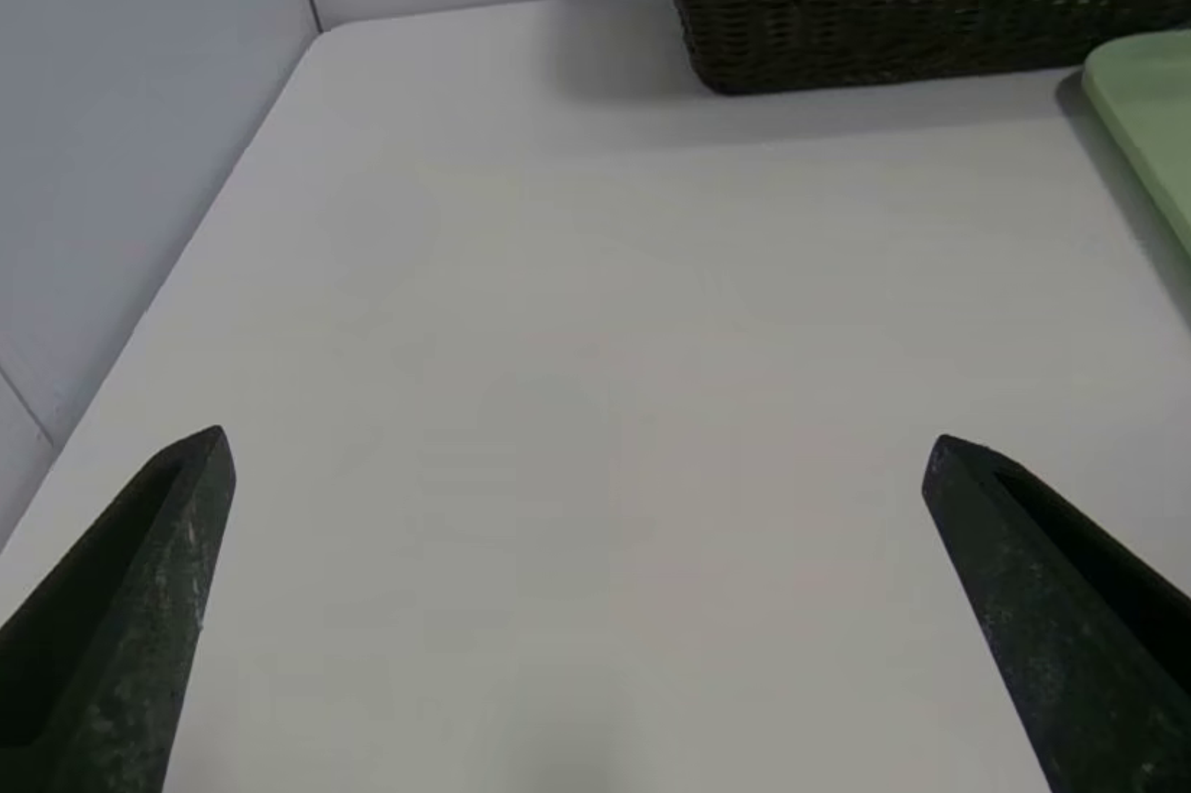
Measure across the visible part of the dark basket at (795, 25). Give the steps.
True span ≈ 22.8 cm
Edges: (684, 28), (1178, 28)
Apparent span = 1178 - 684 = 494 px
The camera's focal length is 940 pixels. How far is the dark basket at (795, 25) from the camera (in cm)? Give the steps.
Depth = focal length × true span / apparent span = 940 × 22.8 / 494 = 43.4 cm
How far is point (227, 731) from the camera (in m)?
0.269
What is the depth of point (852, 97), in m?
0.463
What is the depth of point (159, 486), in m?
0.106
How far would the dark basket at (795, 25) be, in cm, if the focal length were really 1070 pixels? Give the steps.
Depth = focal length × true span / apparent span = 1070 × 22.8 / 494 = 49.4 cm
